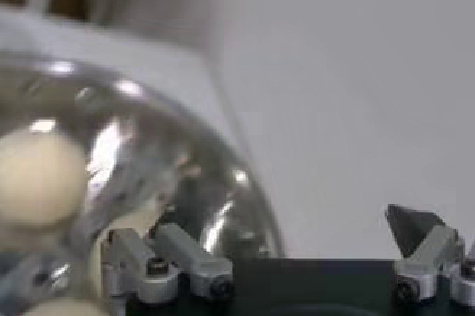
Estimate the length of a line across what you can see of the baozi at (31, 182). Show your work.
True size ≈ 6.8 cm
Edge pixels: (27, 228), (36, 131)
Apparent size = √((36 - 27)² + (228 - 131)²) = 97 px
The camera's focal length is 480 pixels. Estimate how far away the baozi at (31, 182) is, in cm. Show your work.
Depth = focal length × true size / apparent size = 480 × 6.8 / 97 = 33.6 cm
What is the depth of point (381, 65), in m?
0.539
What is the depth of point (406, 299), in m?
0.146
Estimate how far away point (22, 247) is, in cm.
32.5
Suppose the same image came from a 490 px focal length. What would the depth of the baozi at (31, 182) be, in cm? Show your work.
Depth = focal length × true size / apparent size = 490 × 6.8 / 97 = 34.4 cm
